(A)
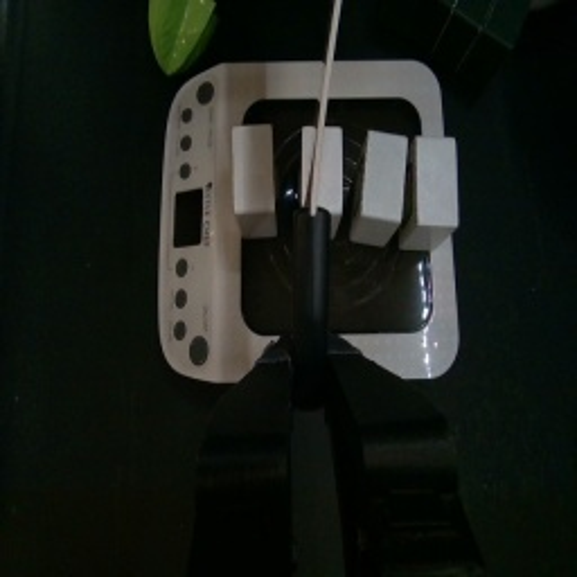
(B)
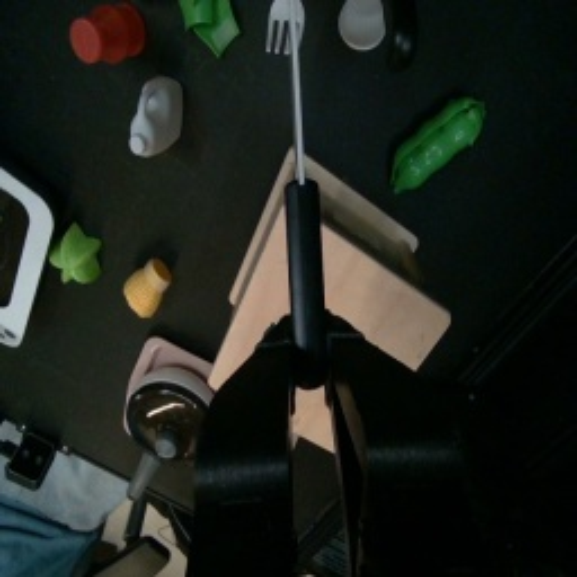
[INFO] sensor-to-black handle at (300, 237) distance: 11.5cm.
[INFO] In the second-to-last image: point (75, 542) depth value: 22.0cm.
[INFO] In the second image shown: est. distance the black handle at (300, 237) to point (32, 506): 87.7cm.
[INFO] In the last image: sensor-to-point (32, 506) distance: 72.1cm.
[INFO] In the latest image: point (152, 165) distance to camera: 34.4cm.
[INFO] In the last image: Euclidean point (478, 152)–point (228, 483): 34.2cm.
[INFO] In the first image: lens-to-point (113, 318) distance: 24.4cm.
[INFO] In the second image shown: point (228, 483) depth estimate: 7.2cm.
